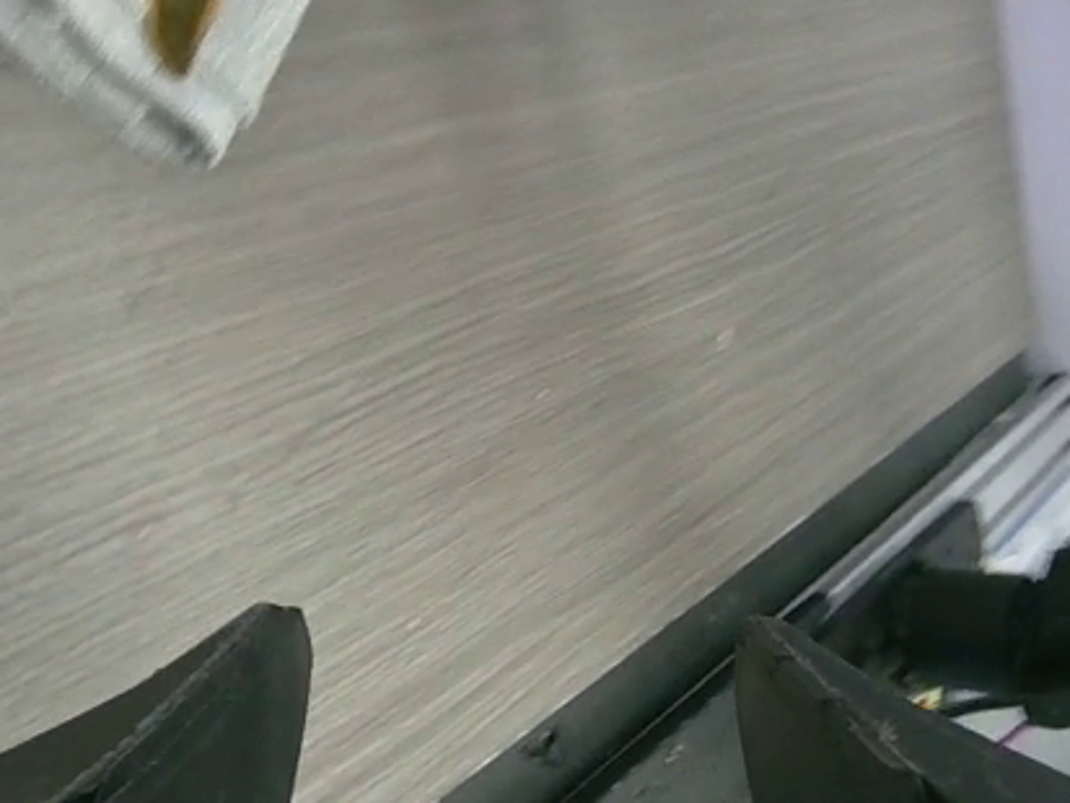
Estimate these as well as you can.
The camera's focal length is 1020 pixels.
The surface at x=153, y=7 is 0.02 metres above the table.
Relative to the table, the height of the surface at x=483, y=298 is 0.00 metres.
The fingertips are 0.14 metres off the table.
